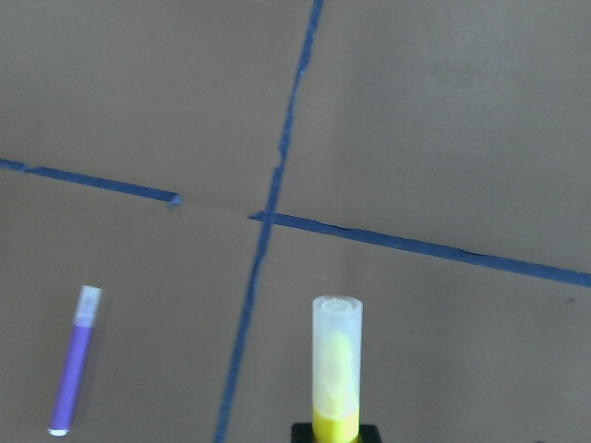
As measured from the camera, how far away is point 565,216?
1.057ft

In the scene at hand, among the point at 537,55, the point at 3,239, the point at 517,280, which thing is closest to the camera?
the point at 517,280

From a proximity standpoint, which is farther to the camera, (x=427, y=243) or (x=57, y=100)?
(x=57, y=100)

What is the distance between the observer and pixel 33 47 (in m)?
0.455

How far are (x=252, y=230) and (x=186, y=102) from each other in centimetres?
14.2

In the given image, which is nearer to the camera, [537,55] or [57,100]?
[537,55]

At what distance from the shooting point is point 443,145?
0.350 metres

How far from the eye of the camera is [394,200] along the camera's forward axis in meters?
0.351

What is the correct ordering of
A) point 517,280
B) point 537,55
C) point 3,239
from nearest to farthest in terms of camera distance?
1. point 517,280
2. point 537,55
3. point 3,239

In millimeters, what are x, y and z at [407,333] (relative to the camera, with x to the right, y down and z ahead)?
(86, 88, 331)

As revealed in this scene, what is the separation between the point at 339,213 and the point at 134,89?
0.239 metres

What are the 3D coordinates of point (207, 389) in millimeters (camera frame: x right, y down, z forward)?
(-75, 142, 357)

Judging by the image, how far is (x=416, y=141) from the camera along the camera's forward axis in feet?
1.164

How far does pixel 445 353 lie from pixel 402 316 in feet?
0.134

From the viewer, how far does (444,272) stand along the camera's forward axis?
13.10 inches

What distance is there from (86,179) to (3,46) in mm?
197

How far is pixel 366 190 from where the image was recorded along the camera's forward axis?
1.170 ft

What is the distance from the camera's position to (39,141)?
1.423ft

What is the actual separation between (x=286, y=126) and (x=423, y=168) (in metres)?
0.124

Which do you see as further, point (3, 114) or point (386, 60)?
point (3, 114)

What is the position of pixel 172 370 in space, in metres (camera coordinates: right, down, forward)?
(-0.107, 0.129, 0.366)

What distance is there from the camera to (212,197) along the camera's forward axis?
15.14 inches

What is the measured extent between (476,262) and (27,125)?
17.78 inches
